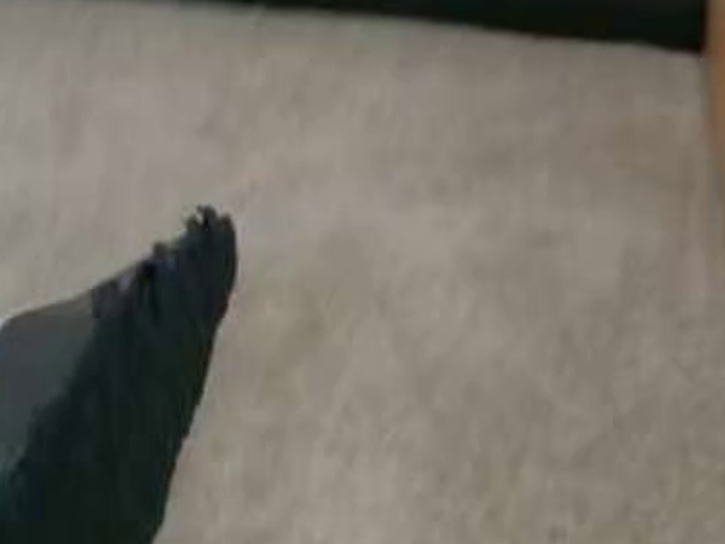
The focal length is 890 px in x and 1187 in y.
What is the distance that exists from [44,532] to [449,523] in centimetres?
44.8

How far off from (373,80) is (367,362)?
340 mm

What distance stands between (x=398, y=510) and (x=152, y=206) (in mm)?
338

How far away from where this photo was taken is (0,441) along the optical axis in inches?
3.40

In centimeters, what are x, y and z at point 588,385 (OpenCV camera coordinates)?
(15.4, 5.8, 58.3)

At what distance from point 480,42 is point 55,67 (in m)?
0.429

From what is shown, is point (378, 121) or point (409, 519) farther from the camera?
point (378, 121)

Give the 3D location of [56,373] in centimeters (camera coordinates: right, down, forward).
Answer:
(-2.9, 0.7, 9.4)

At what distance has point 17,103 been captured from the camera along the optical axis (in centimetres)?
90.1

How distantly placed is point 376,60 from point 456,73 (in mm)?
85

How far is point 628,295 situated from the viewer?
646 millimetres

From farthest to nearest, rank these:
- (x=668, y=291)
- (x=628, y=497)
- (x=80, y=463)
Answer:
(x=668, y=291) > (x=628, y=497) > (x=80, y=463)

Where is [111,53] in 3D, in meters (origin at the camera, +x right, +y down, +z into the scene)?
(-0.249, -0.169, 0.965)

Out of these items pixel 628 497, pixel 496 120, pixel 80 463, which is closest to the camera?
pixel 80 463

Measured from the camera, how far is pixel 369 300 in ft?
2.170

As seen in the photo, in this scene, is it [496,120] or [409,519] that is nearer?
[409,519]

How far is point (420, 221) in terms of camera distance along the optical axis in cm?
72.6

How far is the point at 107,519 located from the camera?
0.321ft

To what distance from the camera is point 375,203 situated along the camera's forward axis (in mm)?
751

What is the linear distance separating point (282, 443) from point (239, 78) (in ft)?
1.366

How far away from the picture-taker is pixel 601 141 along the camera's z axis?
2.609ft

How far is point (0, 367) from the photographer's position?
0.318 ft
